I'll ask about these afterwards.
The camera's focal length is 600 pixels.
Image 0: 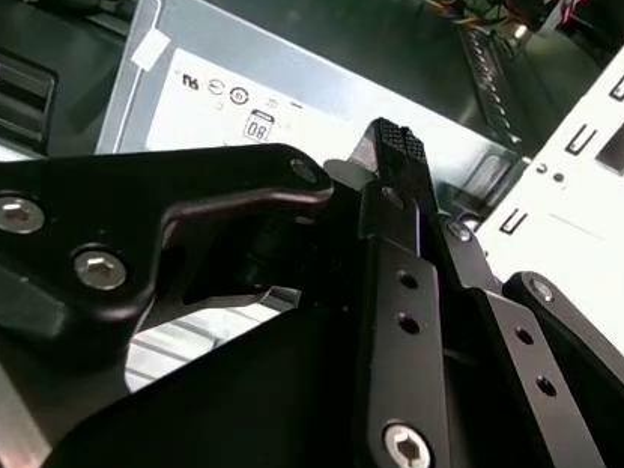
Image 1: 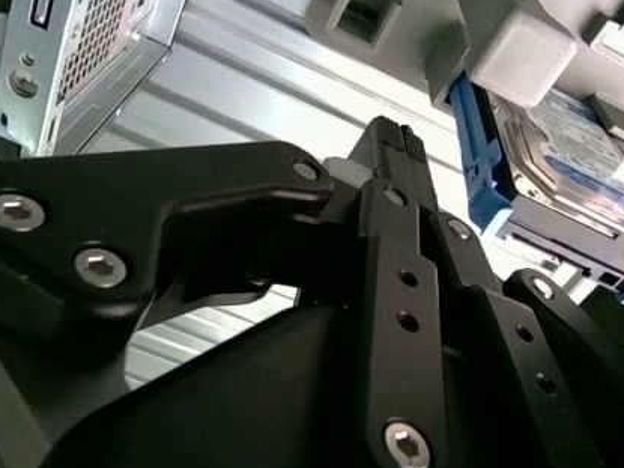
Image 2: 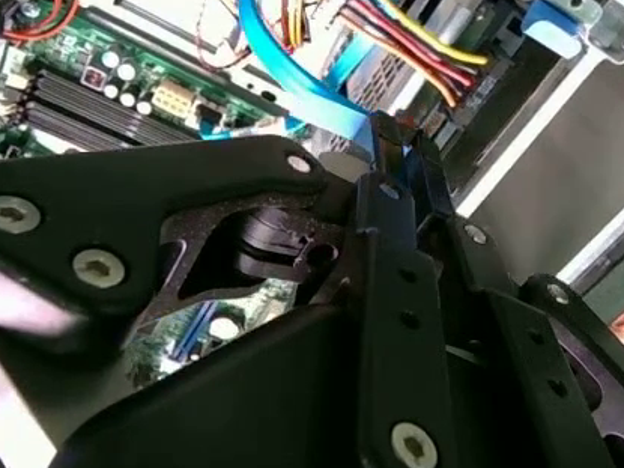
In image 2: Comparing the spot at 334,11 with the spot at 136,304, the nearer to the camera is the spot at 136,304.
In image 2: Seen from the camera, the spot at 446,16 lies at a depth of 17 cm.
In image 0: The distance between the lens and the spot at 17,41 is 31 cm.
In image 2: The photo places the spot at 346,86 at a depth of 26 cm.
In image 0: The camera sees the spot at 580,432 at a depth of 8 cm.
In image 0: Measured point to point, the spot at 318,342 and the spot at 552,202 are 14 cm apart.
